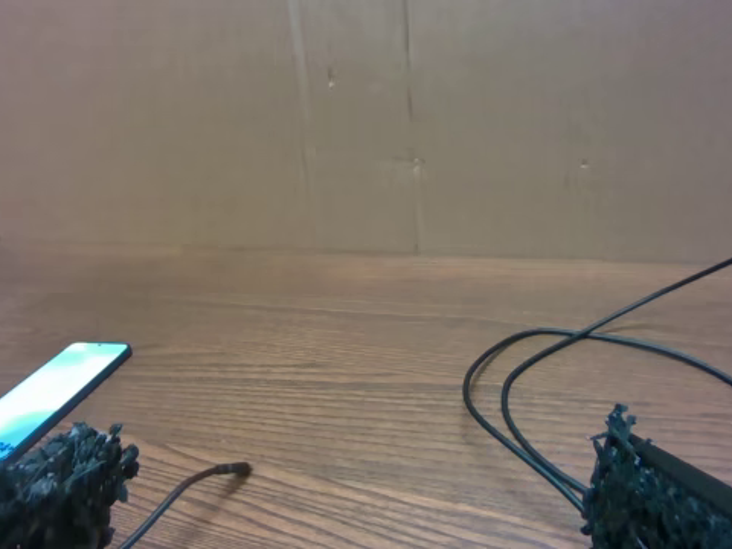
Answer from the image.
| lateral correction for the phone (centimeters) | 29 left |
| the phone along-axis distance ahead of gripper (centimeters) | 26 |
